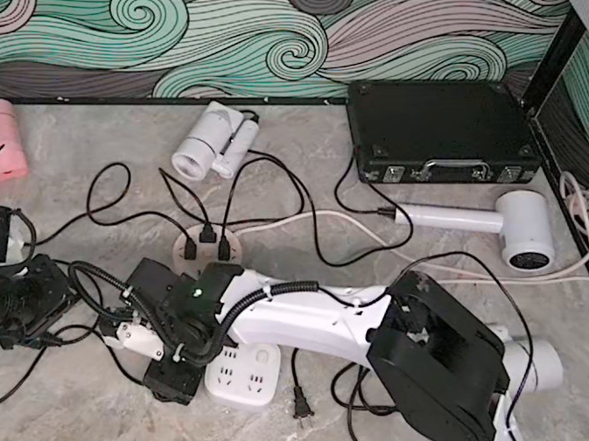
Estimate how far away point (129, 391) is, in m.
0.88
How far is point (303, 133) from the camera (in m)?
1.19
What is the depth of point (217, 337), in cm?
65.0
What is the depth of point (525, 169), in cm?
107.4
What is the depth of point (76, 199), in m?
1.09
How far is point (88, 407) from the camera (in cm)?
86.5
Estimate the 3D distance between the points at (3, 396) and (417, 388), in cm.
60.2
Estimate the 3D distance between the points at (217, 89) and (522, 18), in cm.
57.1
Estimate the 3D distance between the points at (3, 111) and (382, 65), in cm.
71.7
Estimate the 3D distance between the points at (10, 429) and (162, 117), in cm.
59.7
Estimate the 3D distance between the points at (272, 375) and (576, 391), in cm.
42.1
